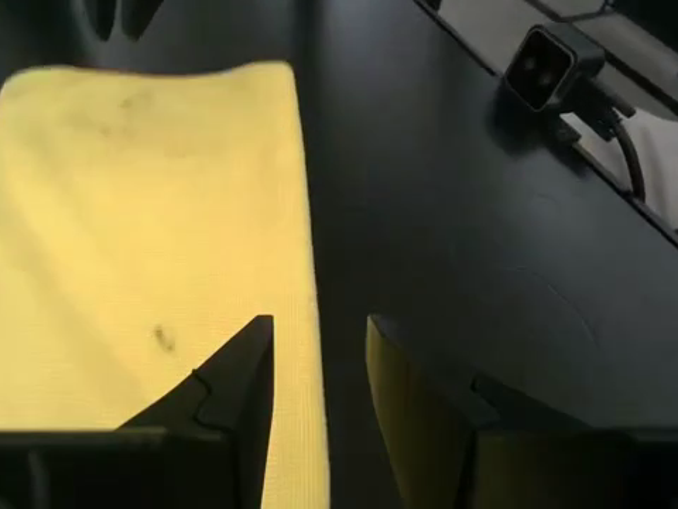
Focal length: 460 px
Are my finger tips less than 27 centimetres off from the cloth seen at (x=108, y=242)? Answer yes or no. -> yes
